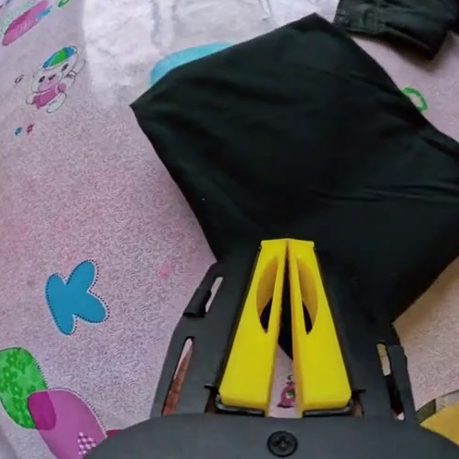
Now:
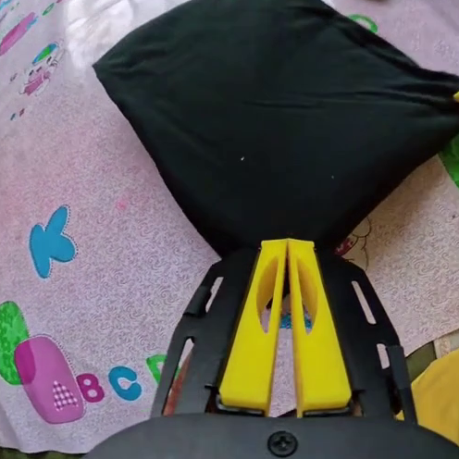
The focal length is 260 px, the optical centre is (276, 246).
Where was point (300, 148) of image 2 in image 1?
[362, 251]
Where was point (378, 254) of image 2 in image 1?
[405, 332]
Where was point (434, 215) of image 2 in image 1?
[452, 301]
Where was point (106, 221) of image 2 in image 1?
[145, 288]
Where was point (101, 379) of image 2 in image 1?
hidden
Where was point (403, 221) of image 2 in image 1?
[427, 306]
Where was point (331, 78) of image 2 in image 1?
[392, 173]
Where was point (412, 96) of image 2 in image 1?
[456, 199]
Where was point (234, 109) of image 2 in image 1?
[302, 200]
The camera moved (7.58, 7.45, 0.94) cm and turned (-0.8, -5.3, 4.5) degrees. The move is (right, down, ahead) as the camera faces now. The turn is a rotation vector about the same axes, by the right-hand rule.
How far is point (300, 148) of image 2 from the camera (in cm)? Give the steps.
In image 1: (362, 251)
Lens distortion: small
Corrected for the turn = (362, 251) rotated by (0.8, 5.3, -4.5) degrees = (390, 240)
Shift in y = 240 - 148 = 92 px
Pixels from centre = 240 - 246 = -6 px
Depth = (focal length · move down - pixels from centre · move ahead) / shift = (260 · 7.45 - (-6) · 0.94) / 92 = (1937 - (-5.64)) / 92 = 1942.64 / 92 = 21.1 cm
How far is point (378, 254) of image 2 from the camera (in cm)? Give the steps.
In image 1: (405, 332)
Lens distortion: too large to triangulate
Depth ≈ 23.8 cm
